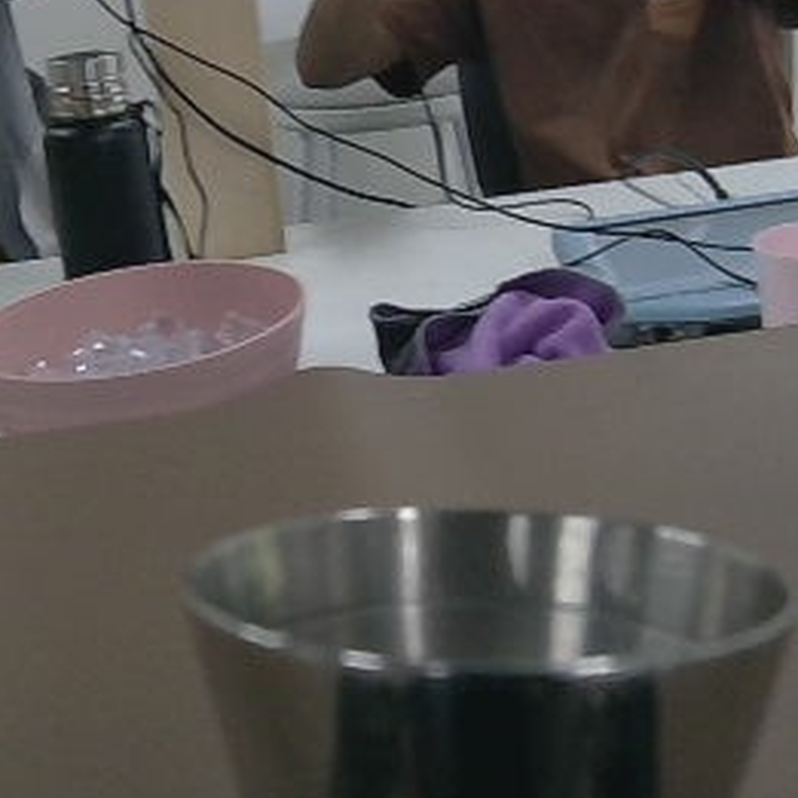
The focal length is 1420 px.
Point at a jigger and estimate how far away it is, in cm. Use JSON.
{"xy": [487, 713], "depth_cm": 13.5}
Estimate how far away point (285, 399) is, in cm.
70.0
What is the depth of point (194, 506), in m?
0.589
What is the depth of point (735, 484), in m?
0.554
